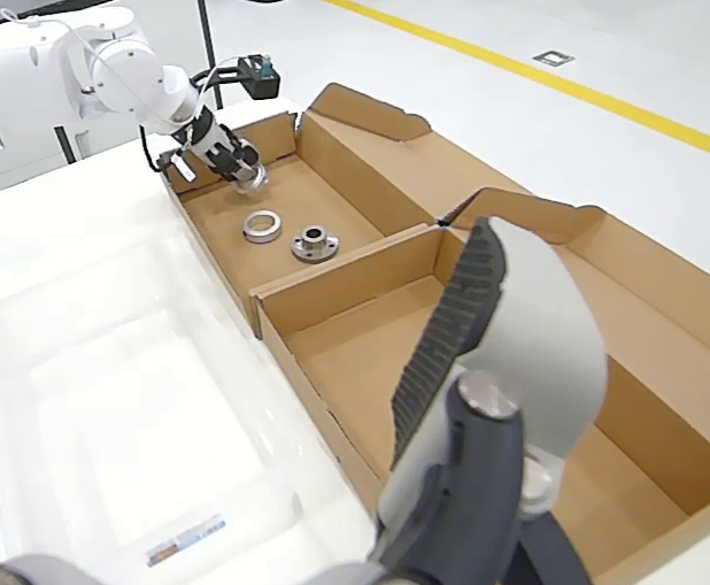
the surface at [79, 344] observed depth ... 57.0 centimetres
nearer the camera, the surface at [76, 498] or the surface at [633, 87] ... the surface at [76, 498]
sensor-to-surface at [457, 104] distance ... 244.1 centimetres
Euclidean the surface at [76, 498]–the surface at [79, 344] ... 18.1 centimetres
front-most of the surface at [677, 343], the surface at [461, 500] ... the surface at [461, 500]
depth at the surface at [338, 44] ... 292.0 centimetres
direct distance the surface at [457, 104]–the surface at [633, 87] ... 69.4 centimetres
